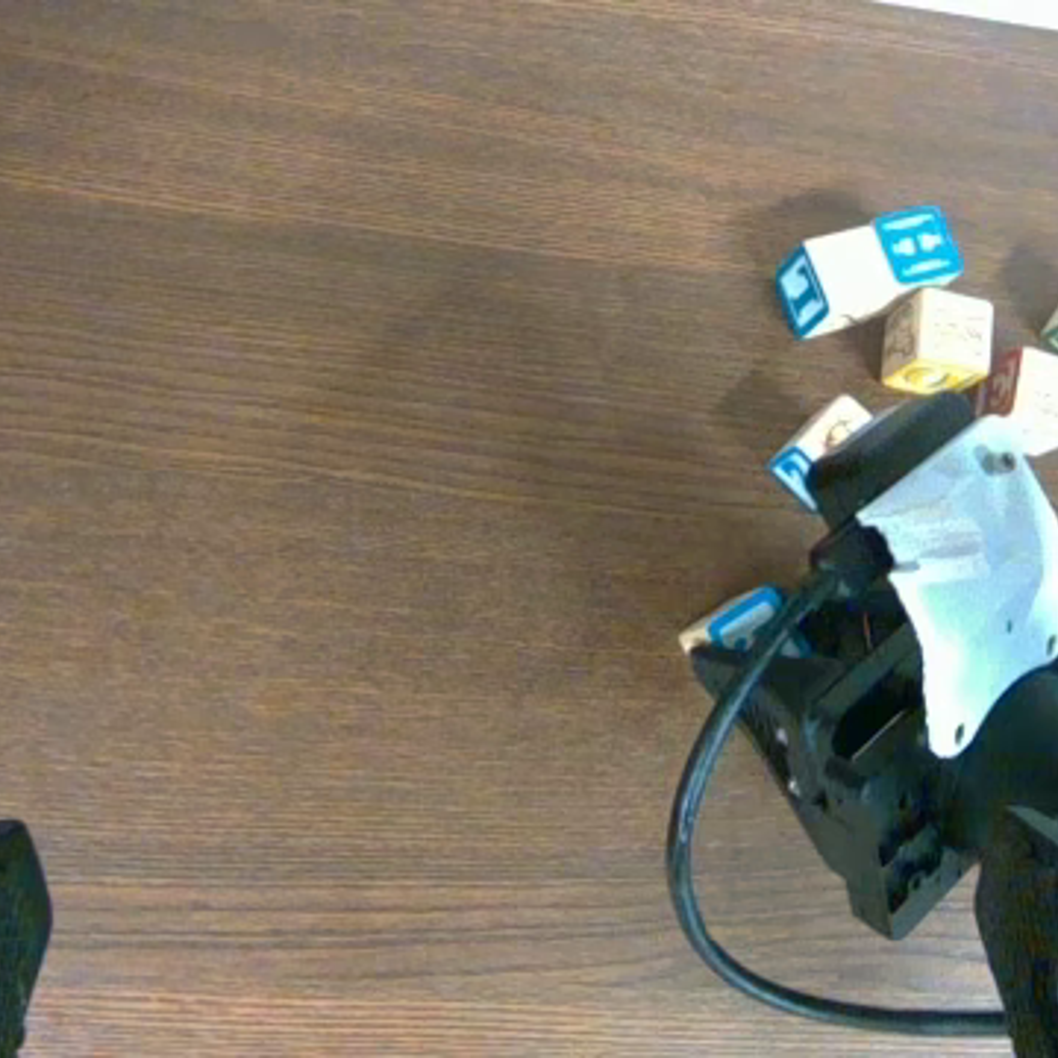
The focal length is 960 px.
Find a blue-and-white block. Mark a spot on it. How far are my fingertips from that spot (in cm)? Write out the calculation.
Where the fingertips would meet: pixel (510, 868), depth ≈ 9.5 cm
Blue-and-white block: pixel (853, 268), depth ≈ 37.1 cm
Forward = object depth - fingertip depth = 37.1 - 9.5 = 27.6 cm
Right of the fingertips ≈ 13.1 cm
Down from the fingertips ≈ -13.6 cm
Distance = √(forward² + right² + down²) = √(27.6² + 13.1² + (-13.6)²) = 33.4 cm
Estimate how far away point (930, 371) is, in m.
0.380
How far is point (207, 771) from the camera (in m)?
0.328
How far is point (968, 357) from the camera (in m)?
0.369
